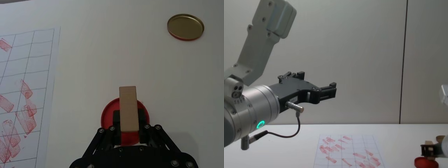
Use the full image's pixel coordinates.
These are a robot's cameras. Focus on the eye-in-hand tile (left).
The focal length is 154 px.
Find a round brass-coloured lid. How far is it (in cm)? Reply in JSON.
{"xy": [186, 27], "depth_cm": 29.2}
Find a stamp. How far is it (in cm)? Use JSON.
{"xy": [128, 108], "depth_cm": 15.9}
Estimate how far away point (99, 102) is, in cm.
23.2
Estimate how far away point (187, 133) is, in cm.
20.4
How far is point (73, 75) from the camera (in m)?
0.257
